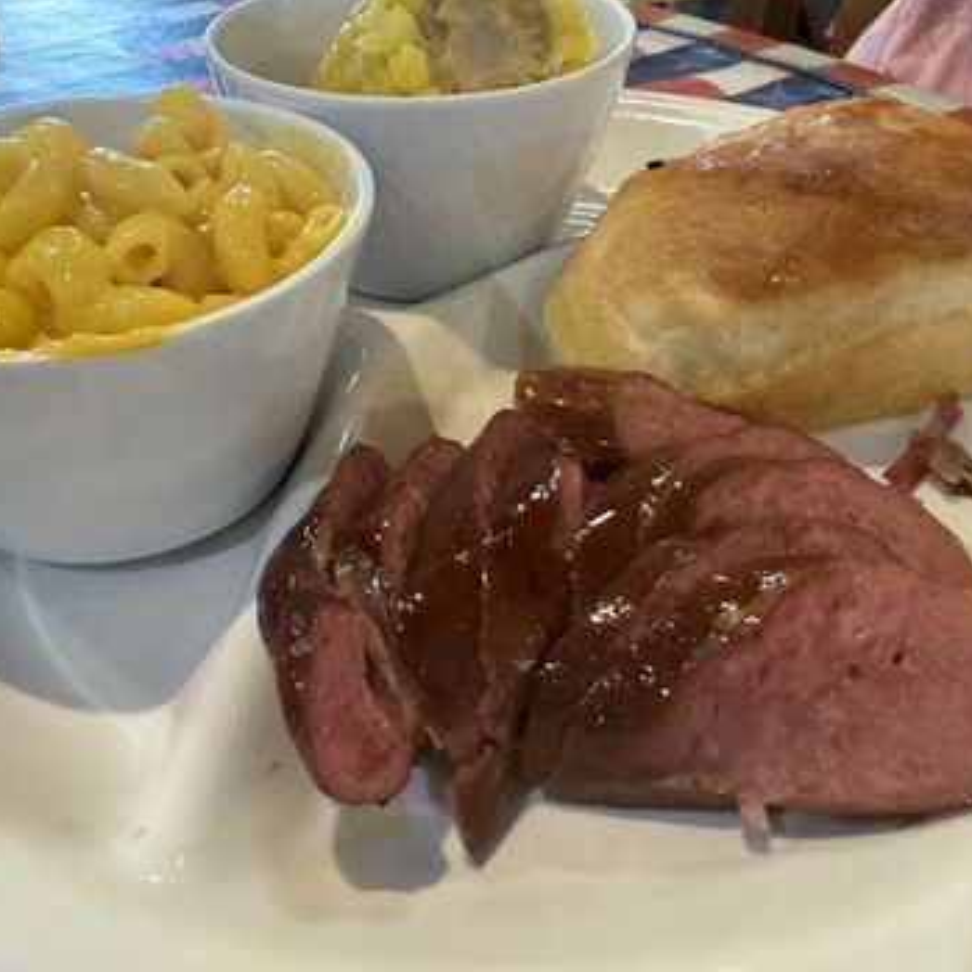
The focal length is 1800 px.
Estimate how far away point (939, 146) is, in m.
0.37
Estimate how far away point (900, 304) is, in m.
0.36
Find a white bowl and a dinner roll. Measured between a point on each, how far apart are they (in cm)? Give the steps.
White bowl: at (433, 143), depth ≈ 38.0 cm
Dinner roll: at (817, 265), depth ≈ 35.2 cm
Gap in the image plane ≈ 8.1 cm
Depth gap = 38.0 - 35.2 = 2.8 cm
Straight-line distance = √(gap in the image plane² + depth gap²) = √(8.1² + 2.8²) = 8.6 cm
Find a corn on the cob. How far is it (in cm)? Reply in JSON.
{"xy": [460, 20], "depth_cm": 39.9}
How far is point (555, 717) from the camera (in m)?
0.29
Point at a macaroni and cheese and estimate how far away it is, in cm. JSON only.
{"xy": [79, 238], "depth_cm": 33.5}
